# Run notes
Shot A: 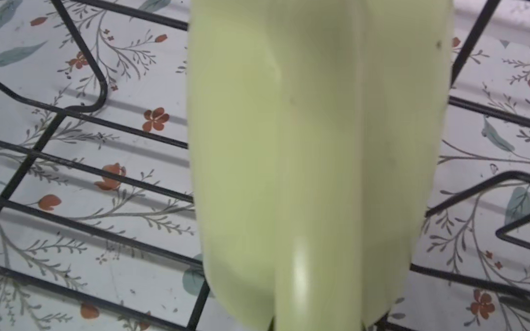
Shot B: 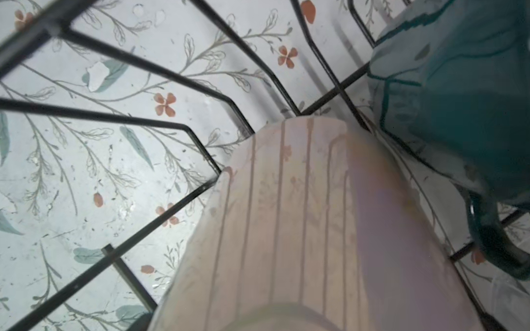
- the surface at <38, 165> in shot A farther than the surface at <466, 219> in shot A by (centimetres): 3.6
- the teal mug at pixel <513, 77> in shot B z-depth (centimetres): 5.8
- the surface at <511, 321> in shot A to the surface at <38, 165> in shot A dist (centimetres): 27.4
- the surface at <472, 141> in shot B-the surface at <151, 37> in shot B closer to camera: surface at <472, 141> in shot B
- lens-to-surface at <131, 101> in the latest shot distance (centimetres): 20.8
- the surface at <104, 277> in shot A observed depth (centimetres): 18.7
